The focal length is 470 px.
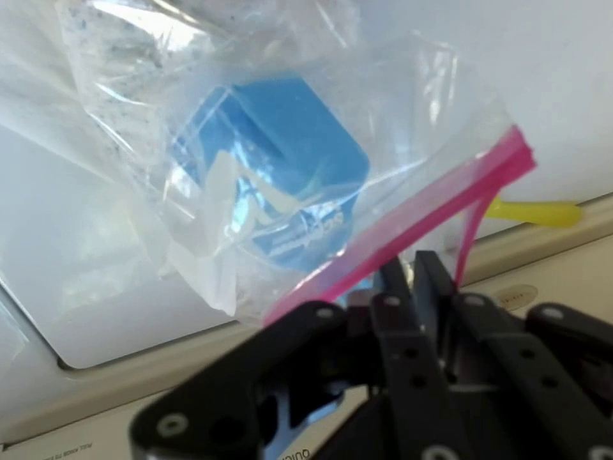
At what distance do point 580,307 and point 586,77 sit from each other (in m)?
0.177

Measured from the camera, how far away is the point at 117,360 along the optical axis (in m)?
0.349

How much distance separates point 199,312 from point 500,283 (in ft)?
0.794

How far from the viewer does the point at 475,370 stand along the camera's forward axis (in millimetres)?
109

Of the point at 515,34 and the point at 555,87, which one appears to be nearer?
the point at 515,34

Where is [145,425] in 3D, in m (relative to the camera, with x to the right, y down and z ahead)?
(-0.028, 0.034, 0.083)

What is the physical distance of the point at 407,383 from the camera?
0.285 ft

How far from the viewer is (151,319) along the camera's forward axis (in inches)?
13.03

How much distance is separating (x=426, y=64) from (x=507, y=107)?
77 millimetres

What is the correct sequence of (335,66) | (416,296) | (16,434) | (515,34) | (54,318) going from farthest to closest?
1. (16,434)
2. (54,318)
3. (515,34)
4. (335,66)
5. (416,296)

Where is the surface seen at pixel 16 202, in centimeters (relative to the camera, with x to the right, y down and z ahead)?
(-15.5, -1.5, 25.6)

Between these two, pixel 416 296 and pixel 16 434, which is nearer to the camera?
pixel 416 296

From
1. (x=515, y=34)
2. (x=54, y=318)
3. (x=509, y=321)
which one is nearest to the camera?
(x=509, y=321)

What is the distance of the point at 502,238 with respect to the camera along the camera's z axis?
0.390 meters

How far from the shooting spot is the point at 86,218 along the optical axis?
0.891 ft

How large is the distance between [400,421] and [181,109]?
0.180 meters

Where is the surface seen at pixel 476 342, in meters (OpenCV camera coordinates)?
(0.039, 0.026, 0.107)

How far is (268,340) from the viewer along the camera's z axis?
10.9cm

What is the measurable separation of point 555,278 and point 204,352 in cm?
29.1

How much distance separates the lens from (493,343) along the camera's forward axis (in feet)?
0.326

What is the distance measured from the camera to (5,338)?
1.008 feet

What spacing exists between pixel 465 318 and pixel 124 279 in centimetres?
24.4

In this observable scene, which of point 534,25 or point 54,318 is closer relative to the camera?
point 534,25
